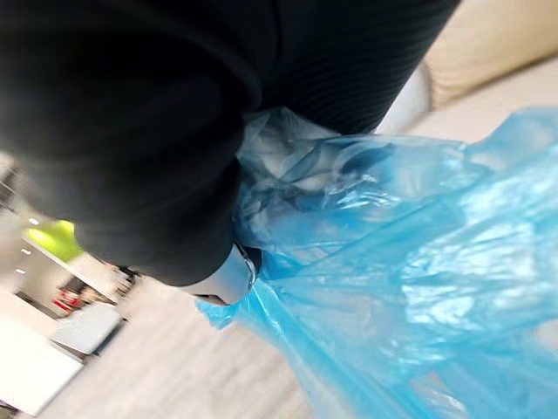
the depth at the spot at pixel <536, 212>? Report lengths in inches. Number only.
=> 5.4
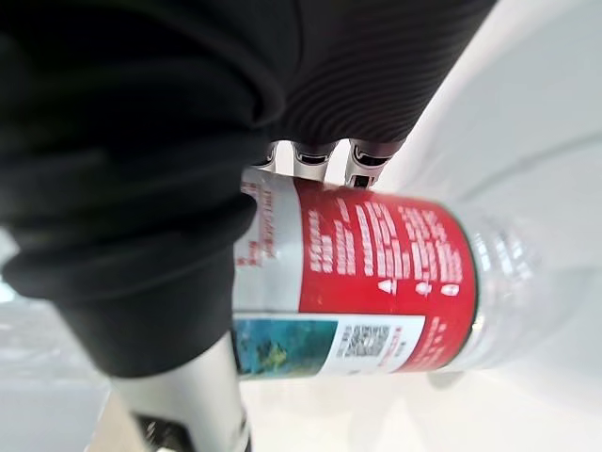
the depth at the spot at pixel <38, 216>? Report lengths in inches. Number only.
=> 1.8
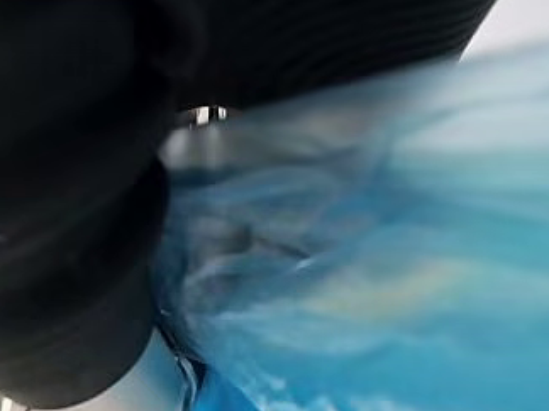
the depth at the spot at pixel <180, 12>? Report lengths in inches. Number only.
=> 3.0
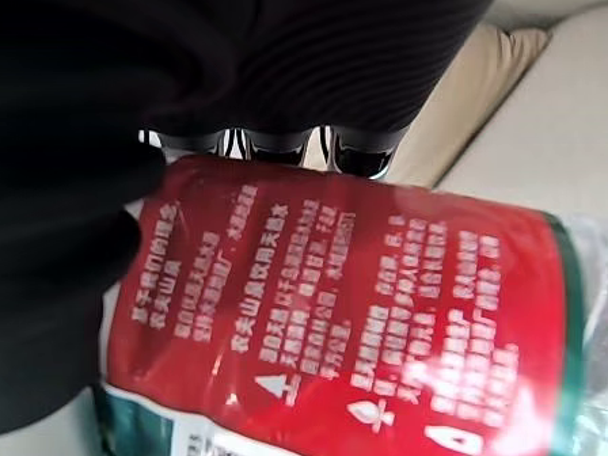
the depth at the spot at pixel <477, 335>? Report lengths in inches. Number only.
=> 2.8
